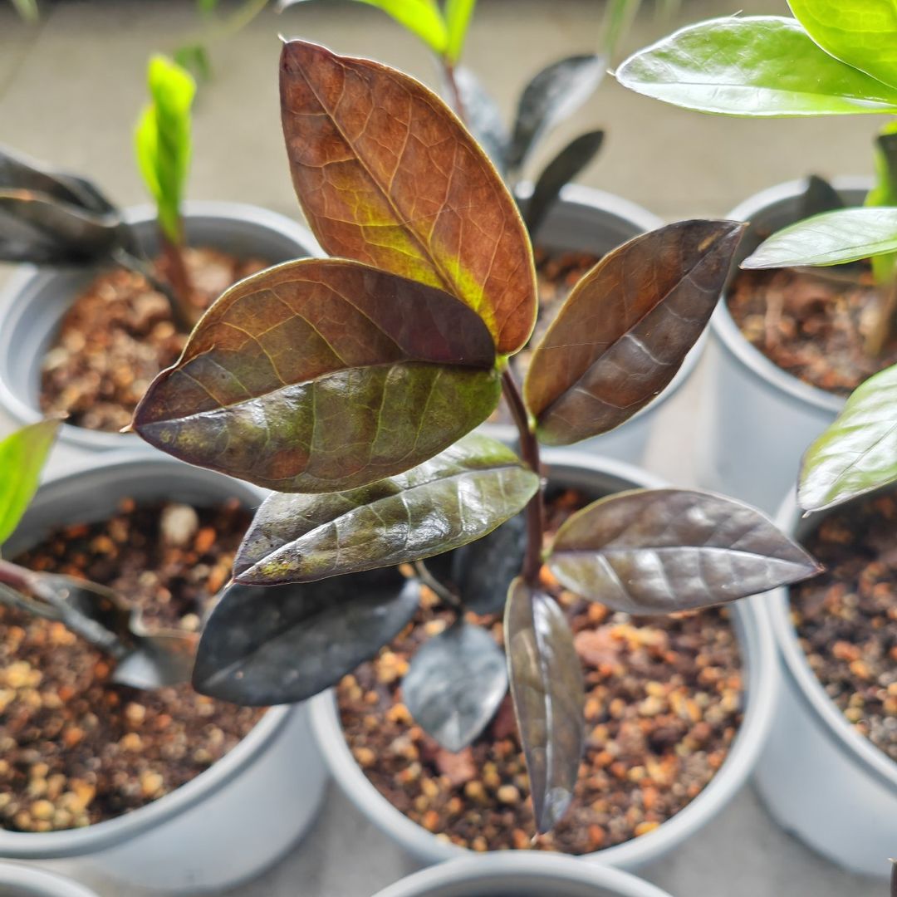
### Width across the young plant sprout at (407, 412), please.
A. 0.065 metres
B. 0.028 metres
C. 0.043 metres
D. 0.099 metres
D.

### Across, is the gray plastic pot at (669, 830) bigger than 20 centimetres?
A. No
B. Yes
A.

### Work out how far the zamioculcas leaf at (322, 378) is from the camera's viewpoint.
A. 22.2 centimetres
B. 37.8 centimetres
A.

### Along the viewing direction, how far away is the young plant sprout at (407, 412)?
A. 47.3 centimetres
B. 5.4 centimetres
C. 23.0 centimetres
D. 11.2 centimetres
C.

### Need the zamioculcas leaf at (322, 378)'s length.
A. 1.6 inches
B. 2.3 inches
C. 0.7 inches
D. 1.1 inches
B.

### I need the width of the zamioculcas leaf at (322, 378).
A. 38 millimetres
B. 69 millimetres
A.

